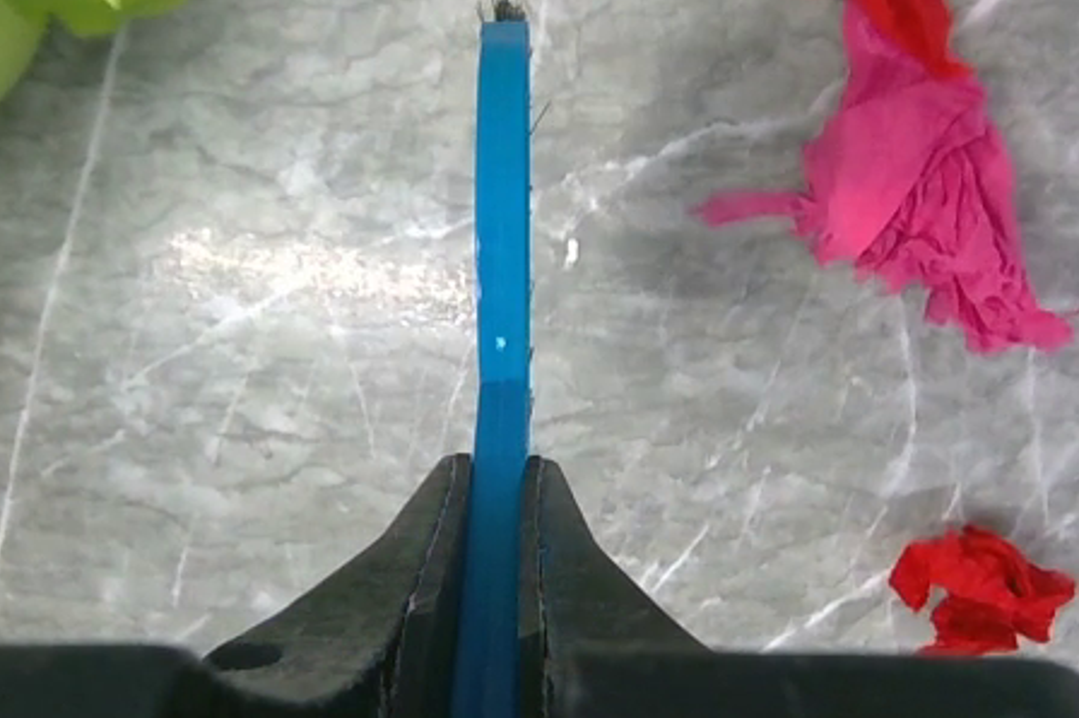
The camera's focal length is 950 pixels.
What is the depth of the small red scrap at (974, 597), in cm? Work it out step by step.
True size: about 4.8 cm
Endpoints: (901, 553), (1045, 639)
Size in pixels = sqrt((1045 - 901)^2 + (639 - 553)^2) = 168 px
Distance = focal length * true size / size in pixels = 950 * 4.8 / 168 = 27.1 cm
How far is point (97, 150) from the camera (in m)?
0.31
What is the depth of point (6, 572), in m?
0.39
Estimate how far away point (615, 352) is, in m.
0.29
